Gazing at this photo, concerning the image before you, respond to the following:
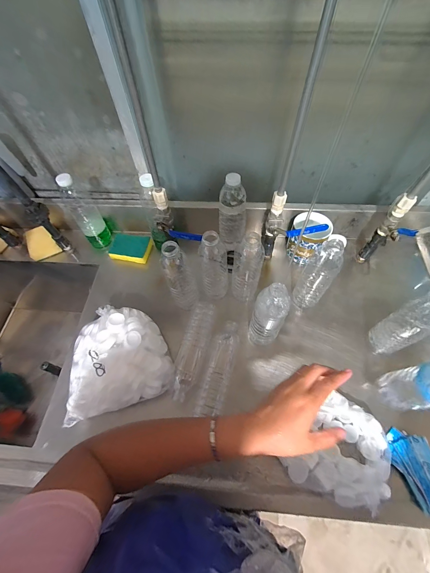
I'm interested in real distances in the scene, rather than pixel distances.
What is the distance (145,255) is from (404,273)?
0.714 metres

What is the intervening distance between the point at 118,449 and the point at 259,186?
0.647 meters

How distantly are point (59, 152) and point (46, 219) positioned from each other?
0.734ft

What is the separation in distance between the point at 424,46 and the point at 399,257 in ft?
1.611

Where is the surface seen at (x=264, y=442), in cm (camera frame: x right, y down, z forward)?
(5.9, 18.7, 30.5)

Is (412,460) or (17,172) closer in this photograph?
(412,460)

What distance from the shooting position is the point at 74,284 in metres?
1.237

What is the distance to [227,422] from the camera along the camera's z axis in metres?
0.320

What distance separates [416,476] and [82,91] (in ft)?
3.273

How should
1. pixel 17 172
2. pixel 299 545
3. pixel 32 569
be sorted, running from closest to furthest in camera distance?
pixel 32 569 < pixel 299 545 < pixel 17 172

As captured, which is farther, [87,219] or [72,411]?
[87,219]

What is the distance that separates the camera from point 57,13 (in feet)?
1.467

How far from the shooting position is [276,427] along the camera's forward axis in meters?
0.308

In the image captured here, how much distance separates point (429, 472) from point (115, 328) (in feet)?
2.008

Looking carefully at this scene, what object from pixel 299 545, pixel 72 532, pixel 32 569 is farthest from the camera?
pixel 299 545

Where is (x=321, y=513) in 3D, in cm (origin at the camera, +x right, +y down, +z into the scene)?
(17.7, 37.8, 42.5)

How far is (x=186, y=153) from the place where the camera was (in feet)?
2.072

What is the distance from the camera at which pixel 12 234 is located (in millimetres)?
741

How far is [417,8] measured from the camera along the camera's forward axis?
21.24 inches

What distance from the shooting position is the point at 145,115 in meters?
0.575

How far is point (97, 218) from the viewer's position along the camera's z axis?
675mm

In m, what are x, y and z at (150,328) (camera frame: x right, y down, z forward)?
(-0.139, 0.090, 0.550)

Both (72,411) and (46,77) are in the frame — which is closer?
(72,411)
